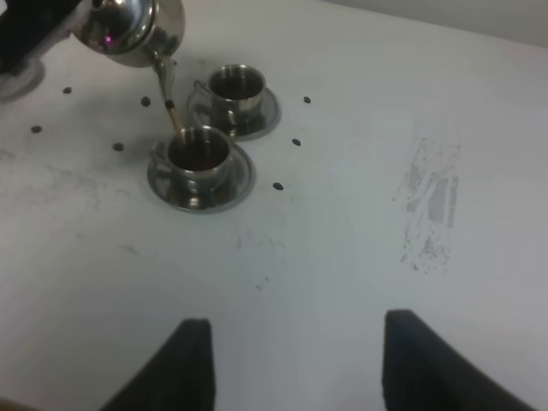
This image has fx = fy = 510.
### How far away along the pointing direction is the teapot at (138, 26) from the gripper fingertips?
0.288 meters

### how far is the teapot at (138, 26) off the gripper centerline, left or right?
0.098 meters left

